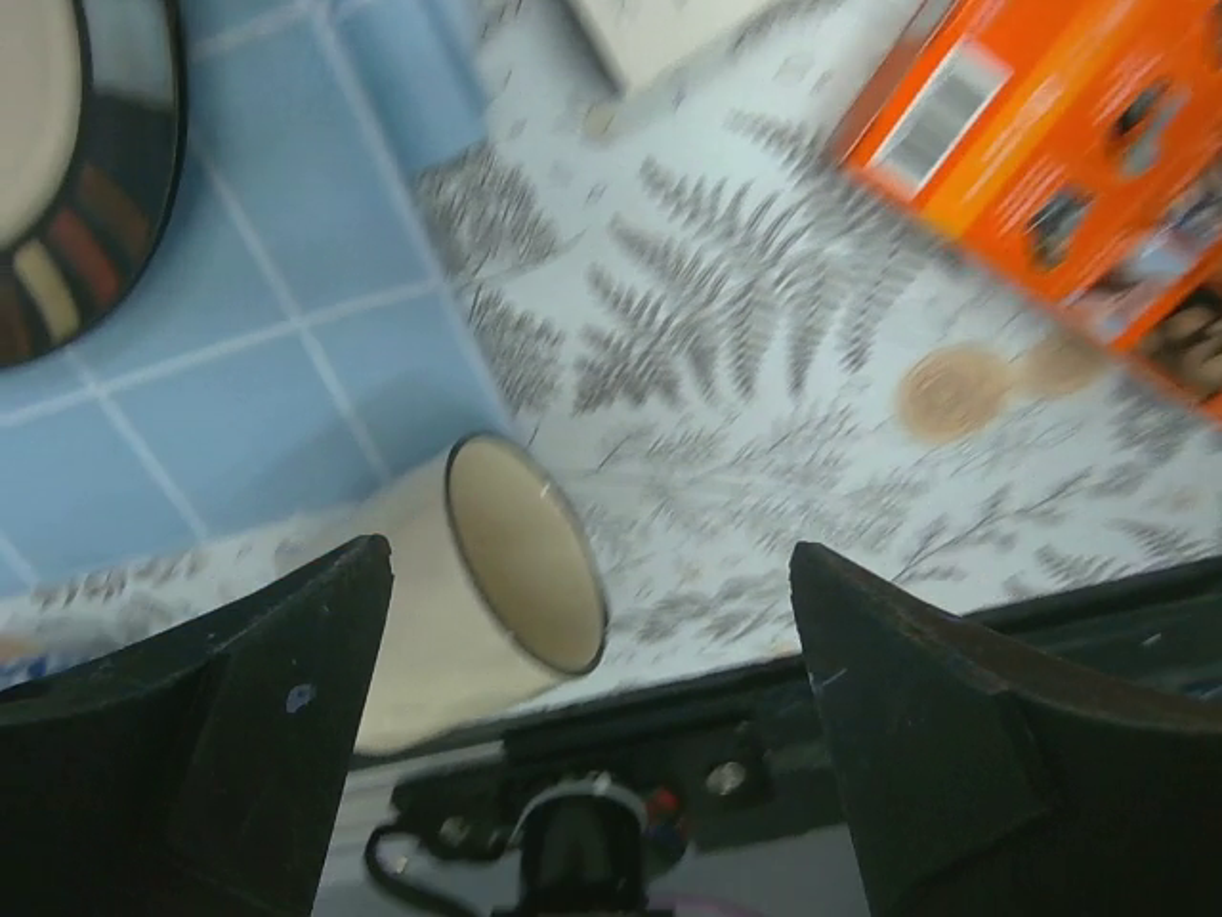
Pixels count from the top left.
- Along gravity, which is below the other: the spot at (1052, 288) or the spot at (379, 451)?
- The spot at (379, 451) is lower.
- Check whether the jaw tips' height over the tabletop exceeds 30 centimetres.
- no
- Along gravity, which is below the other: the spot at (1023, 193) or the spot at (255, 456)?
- It's the spot at (255, 456).
